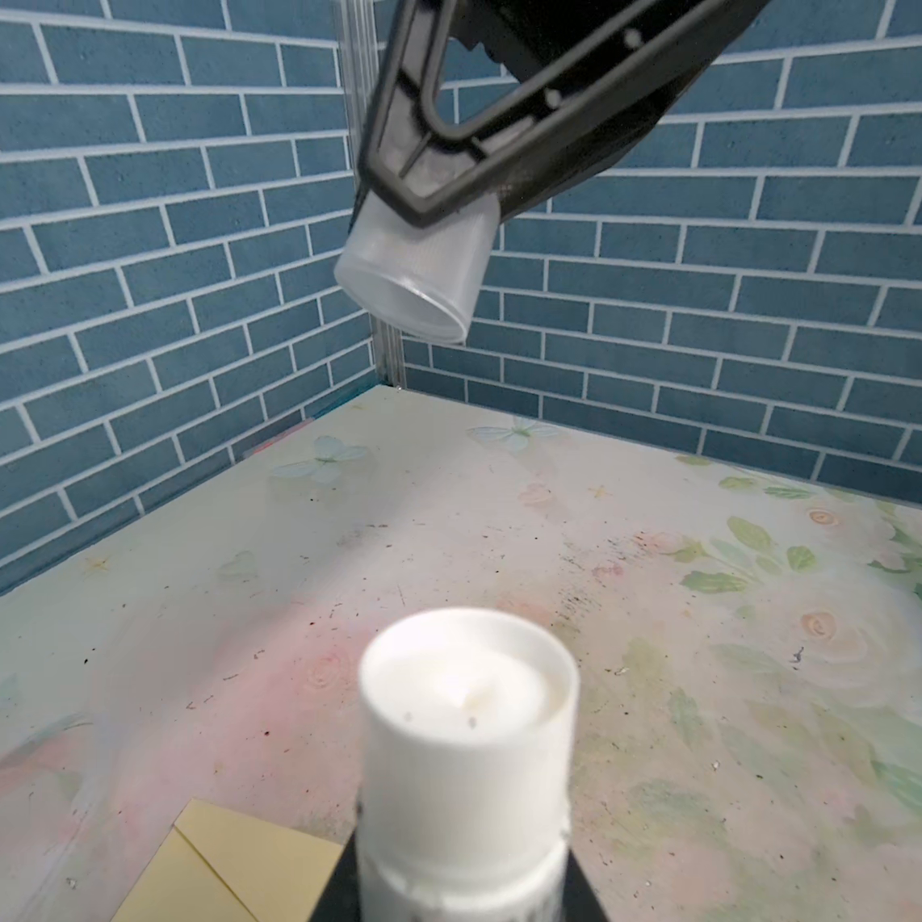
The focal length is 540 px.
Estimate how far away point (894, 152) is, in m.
0.46
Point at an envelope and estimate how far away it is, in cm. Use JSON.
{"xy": [221, 899], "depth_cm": 28.2}
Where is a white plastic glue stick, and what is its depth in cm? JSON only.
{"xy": [452, 916], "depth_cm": 5.4}
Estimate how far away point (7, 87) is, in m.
0.42
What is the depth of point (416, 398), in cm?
76.9
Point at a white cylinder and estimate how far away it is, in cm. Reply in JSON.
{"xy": [409, 274], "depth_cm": 9.9}
